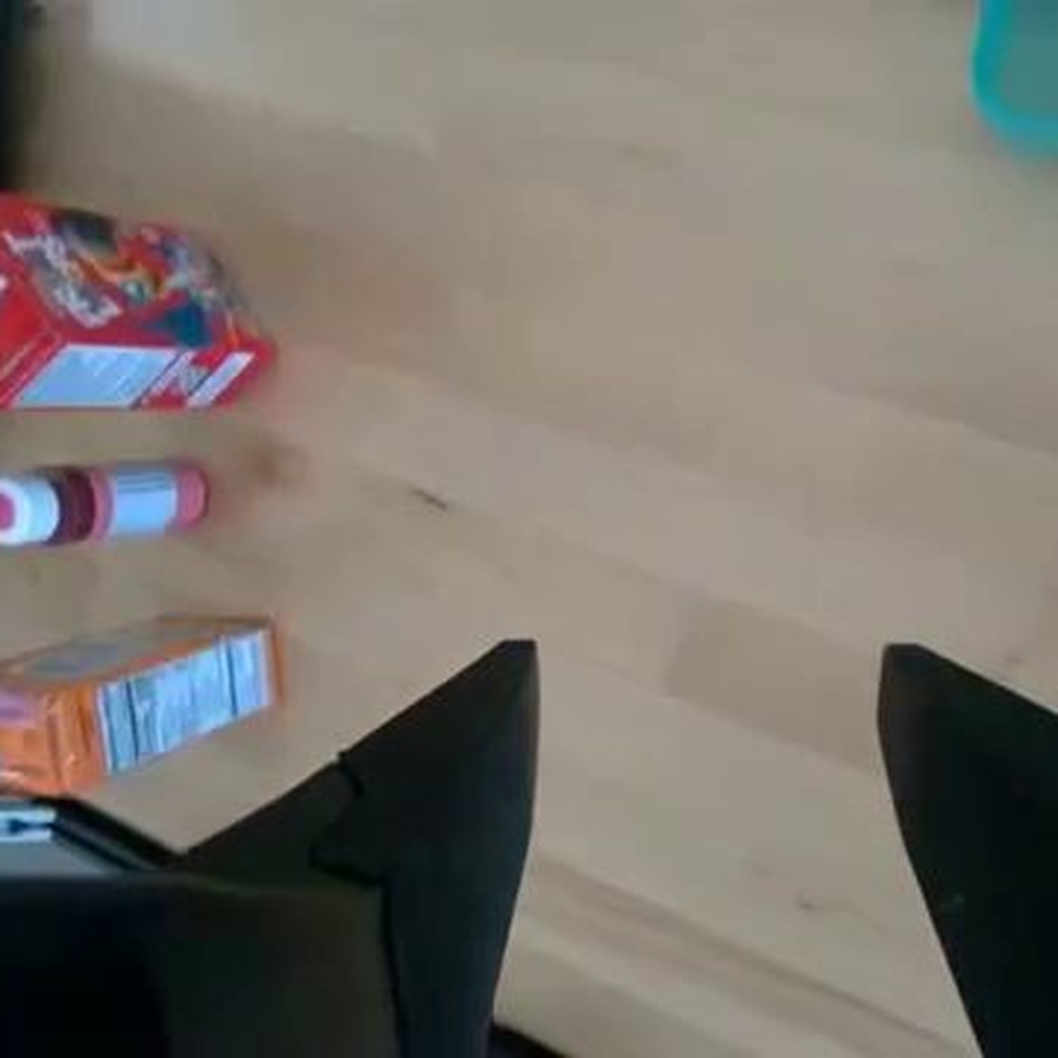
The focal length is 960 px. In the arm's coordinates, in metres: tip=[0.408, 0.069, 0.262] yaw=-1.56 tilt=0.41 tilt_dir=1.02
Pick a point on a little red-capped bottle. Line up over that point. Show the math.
Little red-capped bottle: at (80, 506)
Spot straight below the gripper: (907, 479)
Gap right in the picture ≈ -0.326 m
Gap up in the picture ≈ -0.016 m
Picture right, in the arm's axes = (cos(yaw), sin(yaw)) = (cos(-1.56), sin(-1.56)) = (0.011, -1.000)
Picture up, in the arm's axes = (-sin(yaw), cos(yaw)) = (1.000, 0.011)
Move = gap right × picture right + gap up × picture up = -0.326 × (0.011, -1.000) + (-0.016) × (1.000, 0.011) = (-0.020, 0.326) m
Target = tip + move = (0.408, 0.069) + (-0.020, 0.326) = (0.388, 0.395) m
Length of the move = √((-0.020)² + 0.326²) = 0.327 m
Lined up already (within 0.02 m)? 0.327 ≥ 0.02, so no
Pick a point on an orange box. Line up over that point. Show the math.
Orange box: at (107, 706)
Spot straight below the gripper: (907, 479)
Gap right in the picture ≈ -0.285 m
Gap up in the picture ≈ -0.089 m
Picture right, in the arm's axes = (cos(yaw), sin(yaw)) = (cos(-1.56), sin(-1.56)) = (0.011, -1.000)
Picture up, in the arm's axes = (-sin(yaw), cos(yaw)) = (1.000, 0.011)
Move = gap right × picture right + gap up × picture up = -0.285 × (0.011, -1.000) + (-0.089) × (1.000, 0.011) = (-0.092, 0.284) m
Target = tip + move = (0.408, 0.069) + (-0.092, 0.284) = (0.316, 0.353) m
Length of the move = √((-0.092)² + 0.284²) = 0.299 m
Lined up already (within 0.02 m)? 0.299 ≥ 0.02, so no
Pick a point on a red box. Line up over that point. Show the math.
Red box: at (80, 301)
Spot straight below the gripper: (907, 479)
Gap right in the picture ≈ -0.291 m
Gap up in the picture ≈ 0.065 m
Picture right, in the arm's axes = (cos(yaw), sin(yaw)) = (cos(-1.56), sin(-1.56)) = (0.011, -1.000)
Picture up, in the arm's axes = (-sin(yaw), cos(yaw)) = (1.000, 0.011)
Move = gap right × picture right + gap up × picture up = -0.291 × (0.011, -1.000) + 0.065 × (1.000, 0.011) = (0.062, 0.292) m
Target = tip + move = (0.408, 0.069) + (0.062, 0.292) = (0.470, 0.361) m
Length of the move = √(0.062² + 0.292²) = 0.299 m
Lined up already (within 0.02 m)? 0.299 ≥ 0.02, so no
